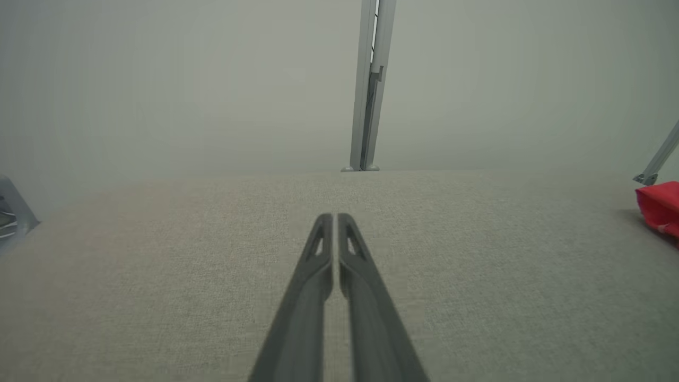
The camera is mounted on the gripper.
lens-to-surface at (x=231, y=54) distance	0.57 m
distance camera to the surface at (x=533, y=87)	0.69 m
the surface at (x=209, y=244) distance from lens	0.28 m
distance the surface at (x=551, y=227) to the surface at (x=447, y=24)	0.52 m
sensor-to-surface at (x=92, y=286) distance	0.23 m
farther one between the surface at (x=447, y=24) and the surface at (x=551, y=227)	the surface at (x=447, y=24)
the surface at (x=203, y=106) z-depth	0.63 m
